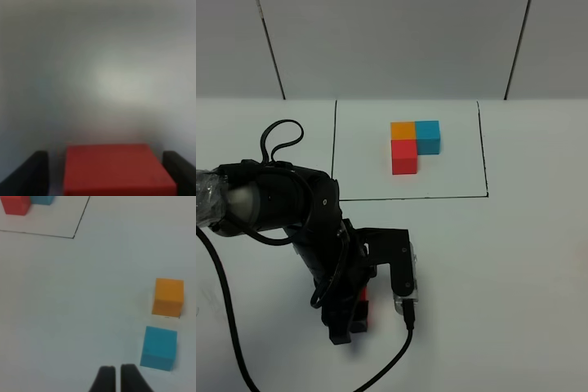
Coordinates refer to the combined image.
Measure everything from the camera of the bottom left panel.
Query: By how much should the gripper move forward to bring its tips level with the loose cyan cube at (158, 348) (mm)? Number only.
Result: 207
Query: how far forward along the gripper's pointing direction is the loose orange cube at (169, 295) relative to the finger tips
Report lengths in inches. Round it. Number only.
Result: 11
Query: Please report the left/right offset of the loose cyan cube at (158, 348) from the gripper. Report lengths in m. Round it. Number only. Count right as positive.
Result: 0.06
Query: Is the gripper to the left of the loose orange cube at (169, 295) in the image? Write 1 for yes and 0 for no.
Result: 1
